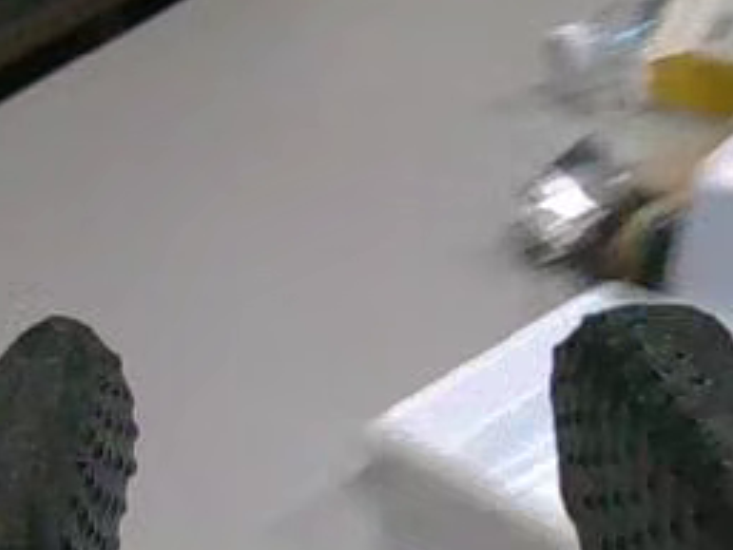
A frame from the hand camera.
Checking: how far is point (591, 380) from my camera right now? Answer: 98 millimeters
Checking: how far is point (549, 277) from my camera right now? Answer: 446 millimeters
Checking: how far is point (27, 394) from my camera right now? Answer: 81 millimeters
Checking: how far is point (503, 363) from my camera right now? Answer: 352 millimeters
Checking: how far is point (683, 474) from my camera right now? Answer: 77 millimeters
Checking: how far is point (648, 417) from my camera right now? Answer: 83 millimeters
